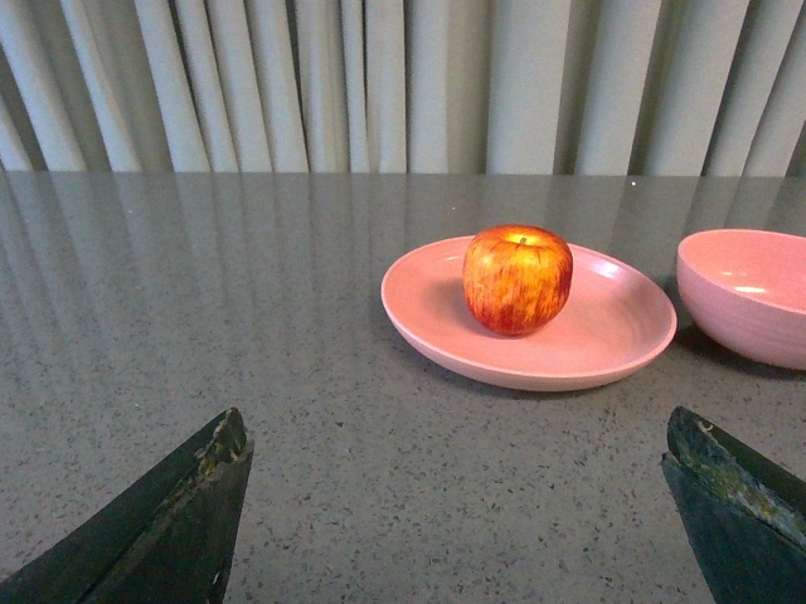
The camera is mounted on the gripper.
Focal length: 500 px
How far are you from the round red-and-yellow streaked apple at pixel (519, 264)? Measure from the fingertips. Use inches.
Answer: Approx. 8 inches.
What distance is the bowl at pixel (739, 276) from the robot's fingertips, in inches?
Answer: Approx. 15 inches.
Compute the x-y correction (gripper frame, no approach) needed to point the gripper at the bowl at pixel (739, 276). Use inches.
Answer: 10 inches to the right, then 4 inches down.
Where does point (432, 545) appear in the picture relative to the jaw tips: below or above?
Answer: Below.
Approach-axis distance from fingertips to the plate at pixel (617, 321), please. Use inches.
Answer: Approx. 9 inches.
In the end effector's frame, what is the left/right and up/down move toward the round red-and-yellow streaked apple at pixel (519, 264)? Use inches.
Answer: 2 inches to the right, then 2 inches down.
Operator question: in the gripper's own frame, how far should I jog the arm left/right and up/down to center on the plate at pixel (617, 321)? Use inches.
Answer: 5 inches to the right, then 4 inches down.
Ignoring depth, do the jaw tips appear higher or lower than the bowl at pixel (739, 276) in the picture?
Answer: Lower.
